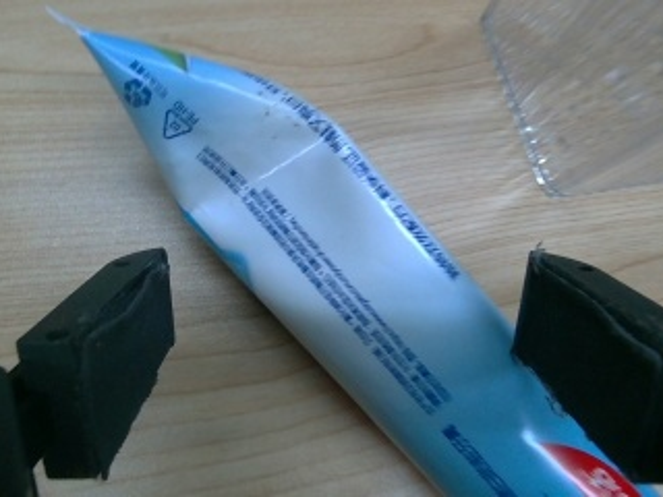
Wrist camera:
Q1. Determine whether the spot at pixel [168, 361] is positioned farther from the camera than the spot at pixel [639, 421].
A1. yes

Q2. Is the separation between the blue-and-white plastic toothpaste tube at [330, 257] and the camera under 30 centimeters?
A2. yes

Q3. distance from camera to the spot at pixel [477, 371]? (Unit: centimetres) Digits only.
A3. 10.2

Q4. At what distance from the camera does the spot at pixel [570, 448] appear? (Unit: centimetres) Digits only.
A4. 9.0

Q5. Is the spot at pixel [42, 88] nearer to the camera than the spot at pixel [537, 125], or the other way round?
A5. spot at pixel [42, 88]

